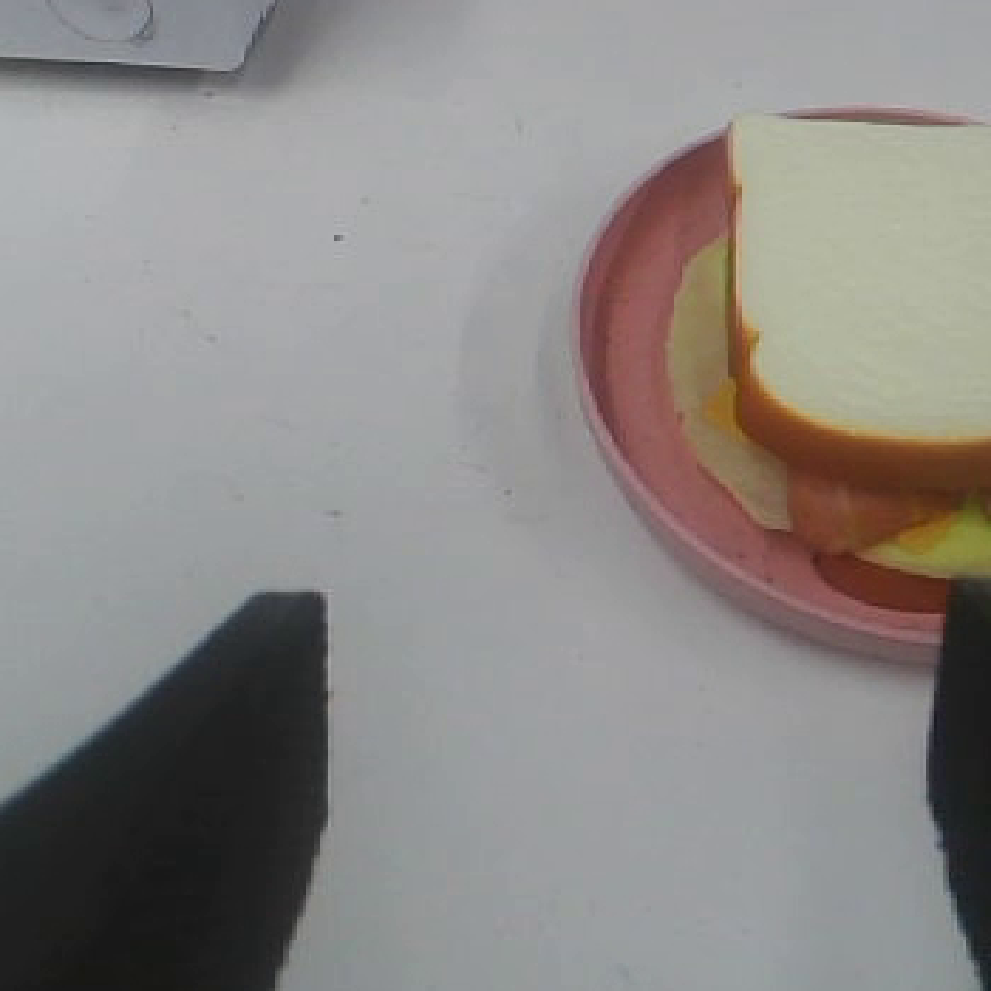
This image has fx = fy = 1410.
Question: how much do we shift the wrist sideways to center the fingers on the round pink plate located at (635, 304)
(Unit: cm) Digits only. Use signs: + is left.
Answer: -0.9

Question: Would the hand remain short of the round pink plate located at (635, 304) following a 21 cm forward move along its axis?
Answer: Yes

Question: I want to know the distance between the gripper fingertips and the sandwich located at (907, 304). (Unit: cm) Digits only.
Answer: 29.6

